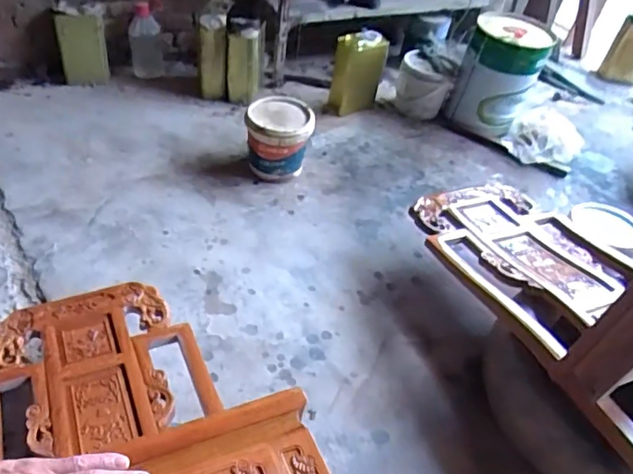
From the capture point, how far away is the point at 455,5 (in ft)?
6.880

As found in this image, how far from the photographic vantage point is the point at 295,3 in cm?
204.3

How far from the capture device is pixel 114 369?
0.993 m

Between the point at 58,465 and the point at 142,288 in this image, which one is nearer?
the point at 58,465

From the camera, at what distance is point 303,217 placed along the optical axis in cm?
163.6

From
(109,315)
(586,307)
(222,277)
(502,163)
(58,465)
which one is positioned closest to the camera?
(58,465)

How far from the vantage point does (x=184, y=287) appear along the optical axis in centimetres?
136.3

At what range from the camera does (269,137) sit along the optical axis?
1611 mm

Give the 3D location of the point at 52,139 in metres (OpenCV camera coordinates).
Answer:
(-0.870, -0.322, 1.723)

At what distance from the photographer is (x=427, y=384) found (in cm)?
125.7

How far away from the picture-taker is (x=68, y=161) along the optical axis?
1.665m

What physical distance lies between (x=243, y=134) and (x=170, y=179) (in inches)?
12.59

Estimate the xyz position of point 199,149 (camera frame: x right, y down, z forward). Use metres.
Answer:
(-0.393, -0.288, 1.798)

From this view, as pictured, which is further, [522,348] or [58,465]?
[522,348]

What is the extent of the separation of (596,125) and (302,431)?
1.938 m

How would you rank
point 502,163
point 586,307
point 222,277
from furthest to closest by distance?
point 502,163 > point 222,277 > point 586,307

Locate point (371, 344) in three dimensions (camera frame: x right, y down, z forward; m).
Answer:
(0.127, 0.257, 1.295)

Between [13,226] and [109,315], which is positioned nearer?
[109,315]

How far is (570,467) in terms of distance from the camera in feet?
3.539

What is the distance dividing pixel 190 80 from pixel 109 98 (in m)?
0.358

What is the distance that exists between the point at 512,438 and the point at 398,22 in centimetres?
145.6

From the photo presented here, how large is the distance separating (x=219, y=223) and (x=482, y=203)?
0.716 m

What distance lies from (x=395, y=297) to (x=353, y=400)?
31.4cm
